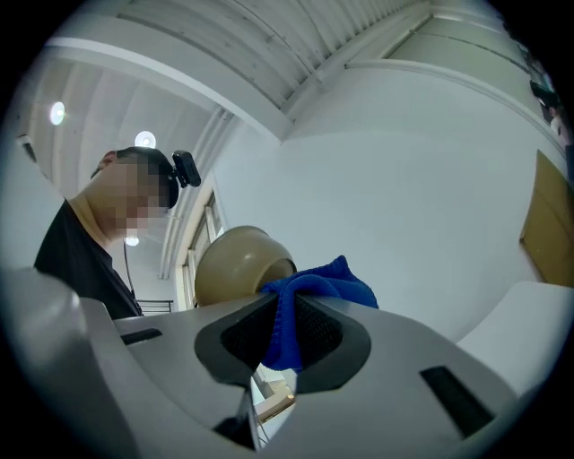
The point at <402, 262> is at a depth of 0.45 m.
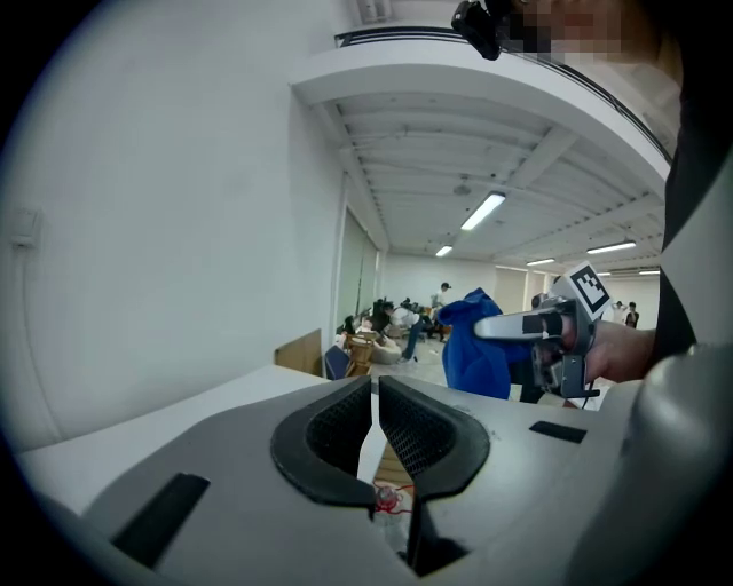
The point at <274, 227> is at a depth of 0.87 m.
